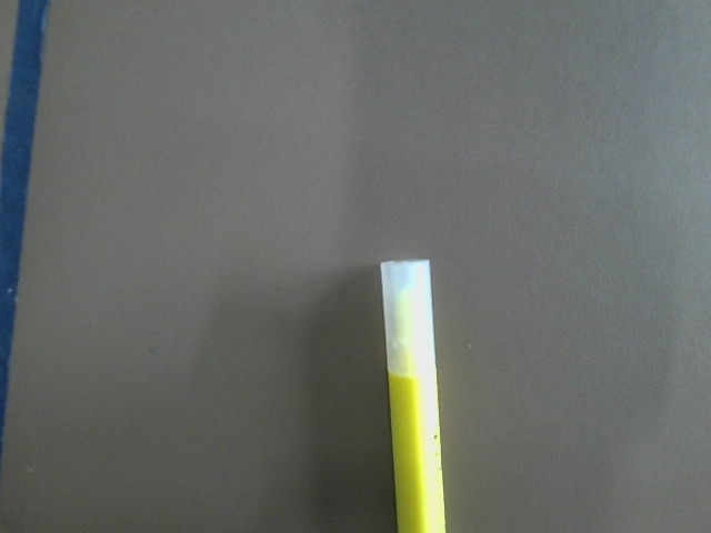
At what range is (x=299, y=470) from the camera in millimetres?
175

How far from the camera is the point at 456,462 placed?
0.174 metres

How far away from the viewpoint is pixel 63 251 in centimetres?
17.0

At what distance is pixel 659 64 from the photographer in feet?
0.548

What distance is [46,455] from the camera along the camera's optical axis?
0.174 metres

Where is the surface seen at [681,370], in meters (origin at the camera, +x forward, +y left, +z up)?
(0.173, -0.109, -0.036)

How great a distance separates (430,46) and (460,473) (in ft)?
0.467

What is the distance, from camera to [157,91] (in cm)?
16.7

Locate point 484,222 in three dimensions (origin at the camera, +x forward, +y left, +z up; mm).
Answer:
(170, -42, 14)

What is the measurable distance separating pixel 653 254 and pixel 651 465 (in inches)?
2.84

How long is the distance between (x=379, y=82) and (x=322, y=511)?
0.145 metres

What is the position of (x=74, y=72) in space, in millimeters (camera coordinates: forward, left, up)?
(166, 91, 62)

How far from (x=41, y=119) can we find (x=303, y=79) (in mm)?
87

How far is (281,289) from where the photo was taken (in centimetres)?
17.1

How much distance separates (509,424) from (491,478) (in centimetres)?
1.9

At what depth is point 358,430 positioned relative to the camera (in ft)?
0.570

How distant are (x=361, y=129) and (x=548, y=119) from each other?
0.061 meters

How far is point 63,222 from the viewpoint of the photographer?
0.169 m
